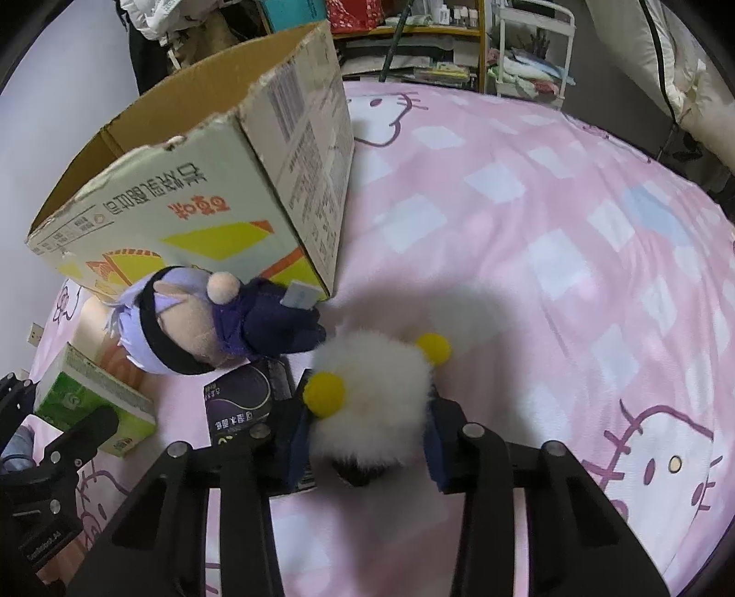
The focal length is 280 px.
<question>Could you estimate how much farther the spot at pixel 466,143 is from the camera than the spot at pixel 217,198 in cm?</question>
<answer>11.4 cm</answer>
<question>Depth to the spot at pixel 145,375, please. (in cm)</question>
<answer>14.8 cm</answer>
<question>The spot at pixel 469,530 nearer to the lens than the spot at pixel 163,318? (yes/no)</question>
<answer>yes</answer>
